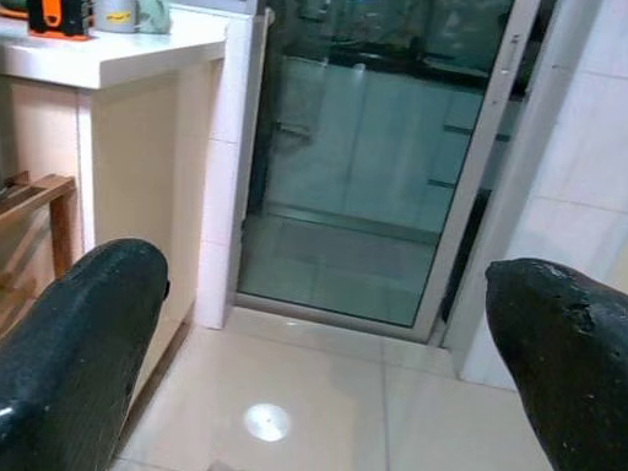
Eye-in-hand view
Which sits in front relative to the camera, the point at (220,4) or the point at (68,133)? the point at (68,133)
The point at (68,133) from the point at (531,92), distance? approximately 99.5 centimeters
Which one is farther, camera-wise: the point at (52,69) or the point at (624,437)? the point at (52,69)
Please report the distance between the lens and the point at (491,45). approximately 114.6 centimeters
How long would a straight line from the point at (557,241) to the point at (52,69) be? approximately 108.4 centimeters
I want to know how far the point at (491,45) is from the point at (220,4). approximately 61.7 centimeters
